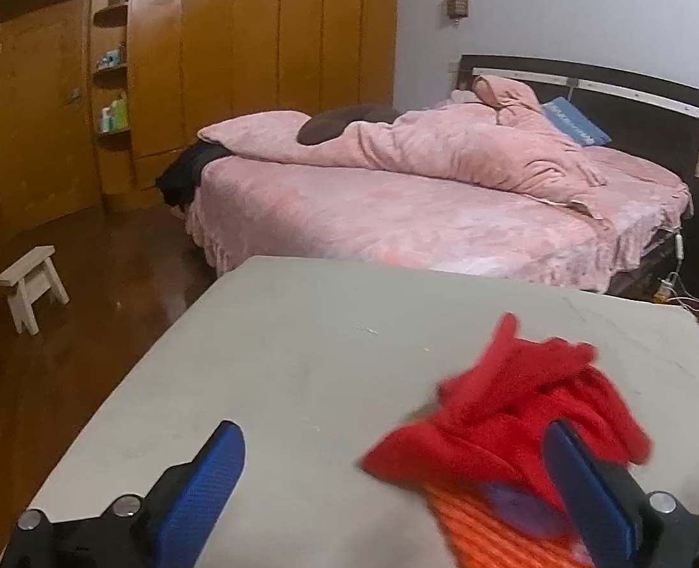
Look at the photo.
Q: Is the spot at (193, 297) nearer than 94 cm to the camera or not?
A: no
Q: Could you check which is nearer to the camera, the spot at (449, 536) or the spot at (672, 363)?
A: the spot at (449, 536)
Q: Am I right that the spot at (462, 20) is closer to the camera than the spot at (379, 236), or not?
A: no
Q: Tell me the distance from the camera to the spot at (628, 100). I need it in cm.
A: about 161.8 cm
